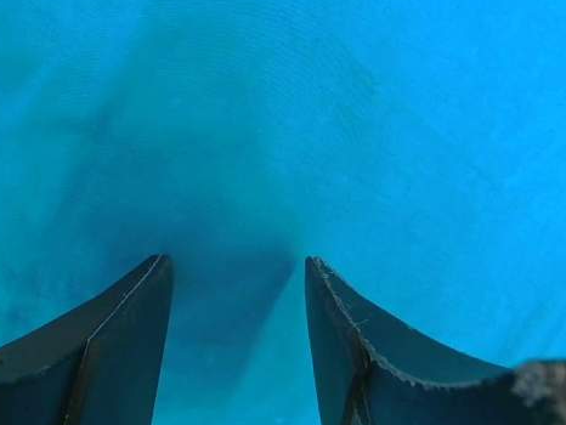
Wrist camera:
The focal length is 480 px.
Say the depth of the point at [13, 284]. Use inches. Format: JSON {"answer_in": 5.5}
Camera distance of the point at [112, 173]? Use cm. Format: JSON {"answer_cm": 13.8}
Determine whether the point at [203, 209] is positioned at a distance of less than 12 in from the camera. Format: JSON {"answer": true}
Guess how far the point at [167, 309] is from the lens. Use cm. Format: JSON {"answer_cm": 13.7}
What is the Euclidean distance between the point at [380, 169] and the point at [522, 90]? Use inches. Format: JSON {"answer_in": 2.4}
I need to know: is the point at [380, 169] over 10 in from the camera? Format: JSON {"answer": false}
